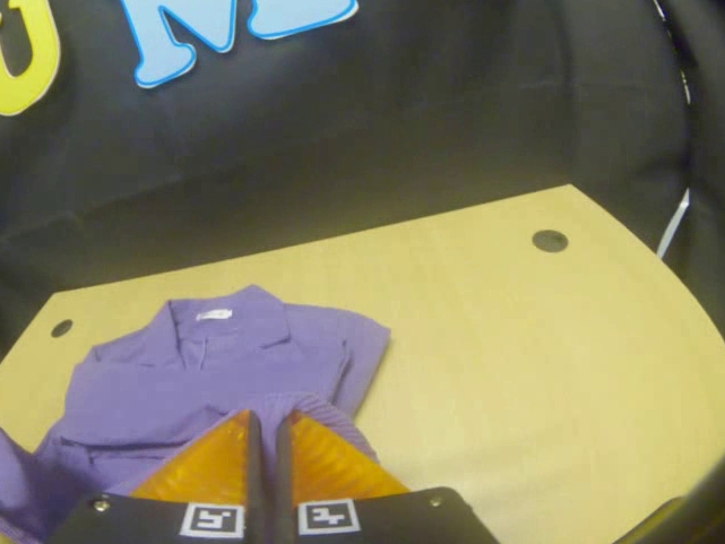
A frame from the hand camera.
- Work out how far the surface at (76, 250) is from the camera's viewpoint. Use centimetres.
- The depth is 56.6 centimetres.
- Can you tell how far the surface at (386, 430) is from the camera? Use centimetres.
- Around 30.1 centimetres.
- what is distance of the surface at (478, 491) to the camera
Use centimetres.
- Approximately 23.3 centimetres.
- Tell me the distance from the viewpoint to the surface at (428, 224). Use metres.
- Estimated at 0.578 metres.
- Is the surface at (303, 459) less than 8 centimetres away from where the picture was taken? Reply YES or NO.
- NO
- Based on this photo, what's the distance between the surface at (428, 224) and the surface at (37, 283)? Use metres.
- Somewhere around 0.879 metres.
